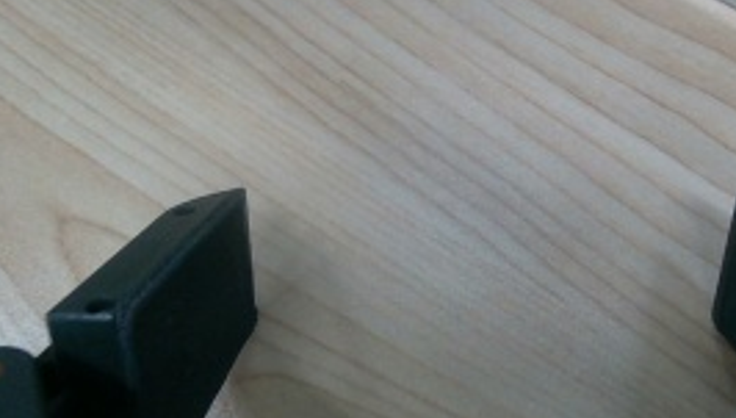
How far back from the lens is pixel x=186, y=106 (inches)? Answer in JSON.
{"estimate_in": 6.0}
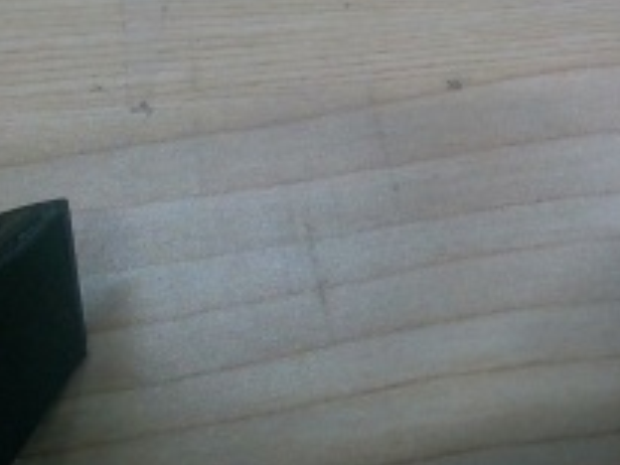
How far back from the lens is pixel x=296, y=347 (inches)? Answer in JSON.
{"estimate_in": 3.9}
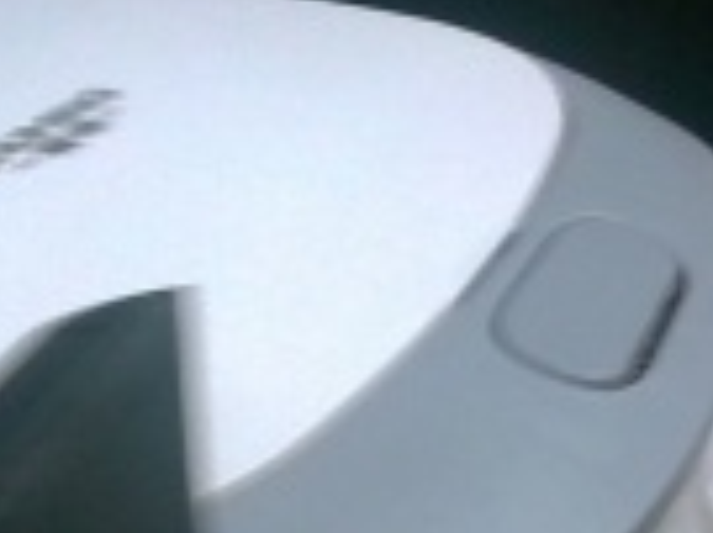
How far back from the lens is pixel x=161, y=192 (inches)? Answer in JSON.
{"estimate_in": 7.3}
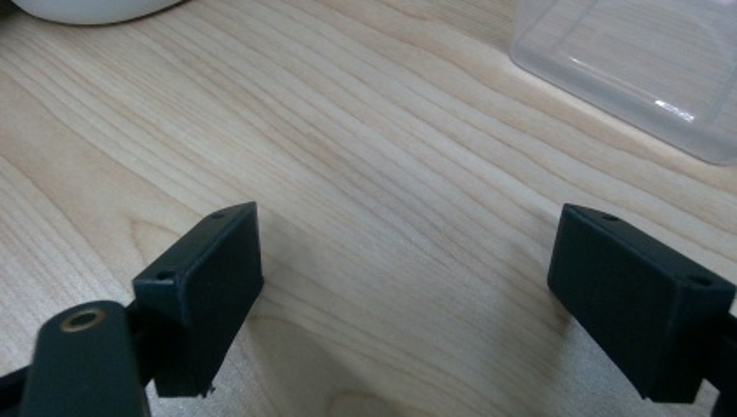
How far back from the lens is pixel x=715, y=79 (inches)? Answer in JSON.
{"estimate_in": 5.9}
